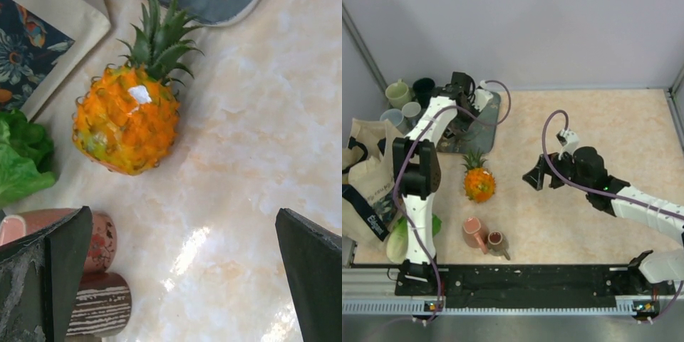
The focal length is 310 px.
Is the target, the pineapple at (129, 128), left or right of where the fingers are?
Left
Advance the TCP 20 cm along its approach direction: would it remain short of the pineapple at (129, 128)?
No
